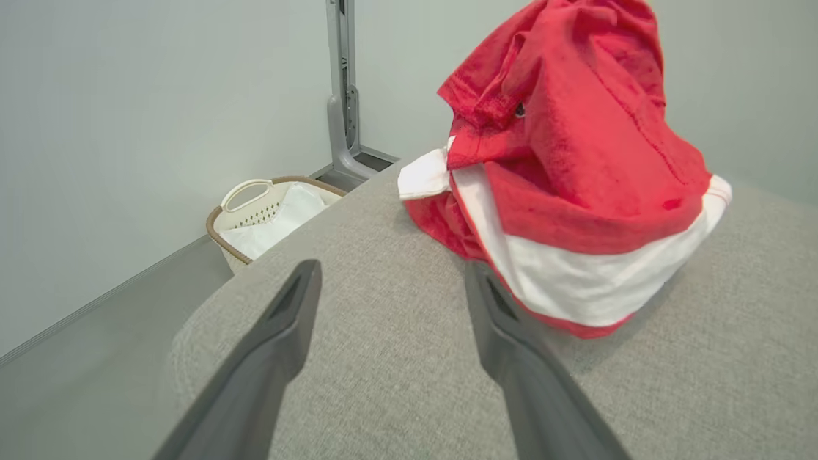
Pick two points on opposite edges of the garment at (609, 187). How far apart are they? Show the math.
Physical size ~ 17.2 cm
Opposite edges: (469, 56), (685, 259)
Size in pixels = sqrt((685 - 469)**2 + (259 - 56)**2) = 296 px
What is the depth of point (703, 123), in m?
0.56
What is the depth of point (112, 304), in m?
0.58
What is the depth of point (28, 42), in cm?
36.8
